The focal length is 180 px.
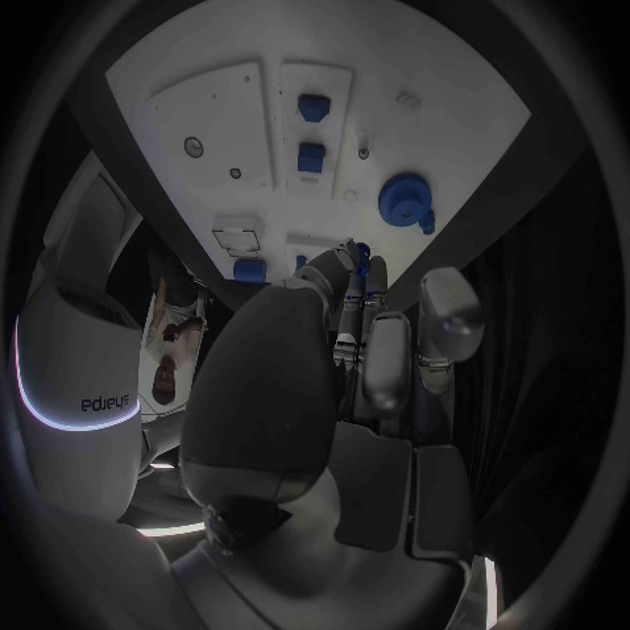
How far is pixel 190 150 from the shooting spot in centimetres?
12.8

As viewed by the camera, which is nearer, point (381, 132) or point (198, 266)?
point (381, 132)

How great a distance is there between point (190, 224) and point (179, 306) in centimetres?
118.1

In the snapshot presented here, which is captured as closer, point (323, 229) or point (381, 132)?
point (381, 132)

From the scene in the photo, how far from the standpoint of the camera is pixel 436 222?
0.196 metres

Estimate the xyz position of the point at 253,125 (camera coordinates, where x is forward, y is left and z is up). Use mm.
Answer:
(119, 54, 131)

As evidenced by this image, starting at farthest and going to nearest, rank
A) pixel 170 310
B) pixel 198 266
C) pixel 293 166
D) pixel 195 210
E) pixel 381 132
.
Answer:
pixel 170 310
pixel 198 266
pixel 195 210
pixel 293 166
pixel 381 132

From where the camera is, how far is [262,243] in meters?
0.281

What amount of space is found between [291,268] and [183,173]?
0.209 metres

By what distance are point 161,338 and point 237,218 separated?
1.303 m

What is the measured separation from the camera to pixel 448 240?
0.215 meters

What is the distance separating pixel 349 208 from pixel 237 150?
140 millimetres

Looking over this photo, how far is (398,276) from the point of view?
1.045ft

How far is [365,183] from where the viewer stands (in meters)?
0.175

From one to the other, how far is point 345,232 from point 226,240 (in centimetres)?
17.8

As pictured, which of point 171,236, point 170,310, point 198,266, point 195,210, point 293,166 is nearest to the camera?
point 293,166

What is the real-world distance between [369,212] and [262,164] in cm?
13.5

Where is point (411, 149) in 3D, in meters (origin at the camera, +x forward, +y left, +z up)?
(0.129, -0.091, 0.126)

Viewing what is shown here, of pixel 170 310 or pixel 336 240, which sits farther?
pixel 170 310

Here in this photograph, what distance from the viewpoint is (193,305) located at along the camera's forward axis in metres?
1.225

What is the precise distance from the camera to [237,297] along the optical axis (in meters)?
0.512

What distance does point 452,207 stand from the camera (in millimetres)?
170

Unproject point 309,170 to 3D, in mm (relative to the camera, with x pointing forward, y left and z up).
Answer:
(142, 6, 103)
